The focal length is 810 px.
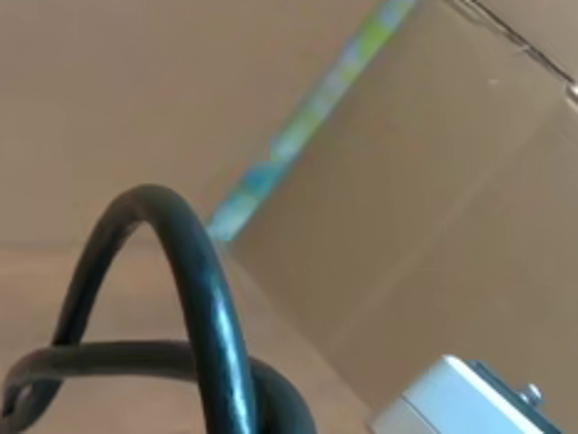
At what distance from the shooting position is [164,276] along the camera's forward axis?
949 mm

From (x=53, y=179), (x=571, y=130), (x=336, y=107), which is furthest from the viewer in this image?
(x=336, y=107)

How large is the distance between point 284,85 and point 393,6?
0.169m

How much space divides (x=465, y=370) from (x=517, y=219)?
2.621ft

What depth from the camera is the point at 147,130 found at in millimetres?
833

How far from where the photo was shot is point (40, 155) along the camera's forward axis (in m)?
0.747

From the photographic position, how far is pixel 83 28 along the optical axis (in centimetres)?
67.9

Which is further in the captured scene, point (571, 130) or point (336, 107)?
point (336, 107)

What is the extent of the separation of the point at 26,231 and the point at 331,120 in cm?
42.2

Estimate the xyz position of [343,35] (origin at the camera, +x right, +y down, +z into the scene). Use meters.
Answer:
(0.063, -0.209, 0.965)

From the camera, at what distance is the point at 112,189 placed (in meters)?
0.859

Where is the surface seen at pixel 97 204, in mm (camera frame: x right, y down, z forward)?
(-203, -12, 859)

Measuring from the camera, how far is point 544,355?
904mm

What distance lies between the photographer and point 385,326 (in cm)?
100.1

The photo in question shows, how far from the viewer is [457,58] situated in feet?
3.180

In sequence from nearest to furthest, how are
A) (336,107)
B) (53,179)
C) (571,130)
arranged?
1. (53,179)
2. (571,130)
3. (336,107)

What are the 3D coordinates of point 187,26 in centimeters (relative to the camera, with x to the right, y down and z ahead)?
(-9.5, -17.6, 76.5)

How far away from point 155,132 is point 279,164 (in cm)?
26.3

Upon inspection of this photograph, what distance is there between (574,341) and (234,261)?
44.9cm

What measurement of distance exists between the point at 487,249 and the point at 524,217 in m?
0.056

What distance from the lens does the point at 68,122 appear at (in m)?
0.743
